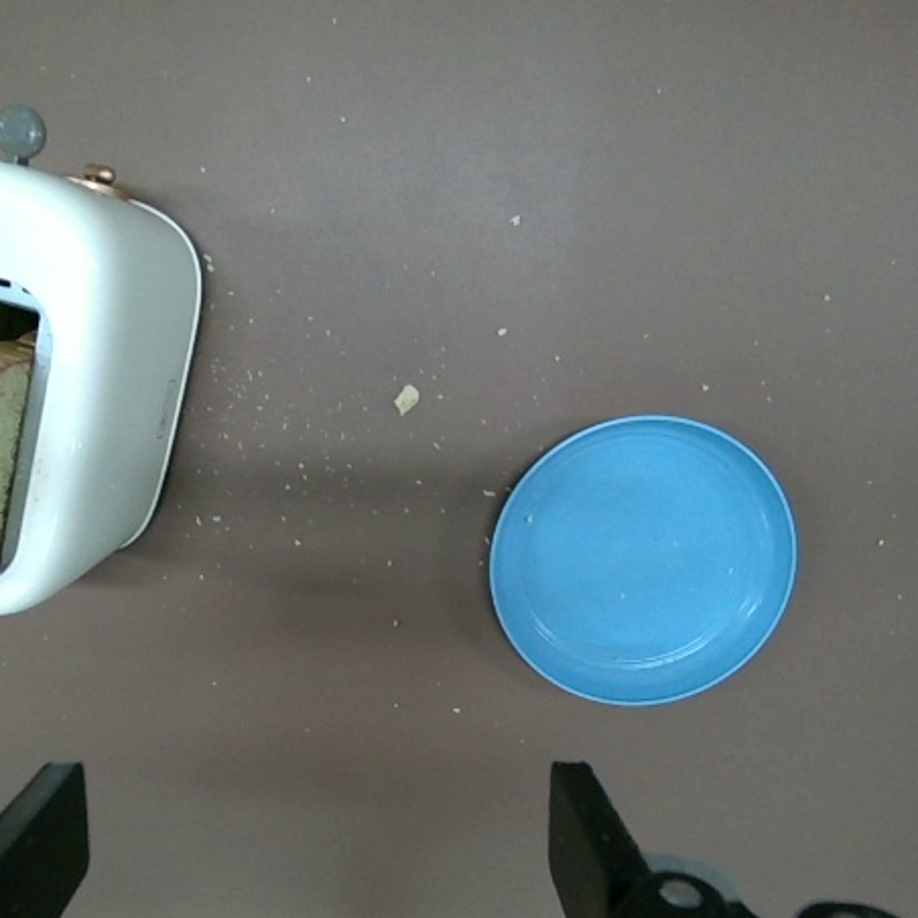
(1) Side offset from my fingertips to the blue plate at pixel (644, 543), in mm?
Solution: 193 mm right
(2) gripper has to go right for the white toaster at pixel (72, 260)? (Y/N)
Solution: N
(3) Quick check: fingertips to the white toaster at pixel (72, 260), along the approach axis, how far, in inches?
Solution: 8.0 in
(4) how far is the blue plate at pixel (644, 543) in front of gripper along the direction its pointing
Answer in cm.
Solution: 36.2 cm
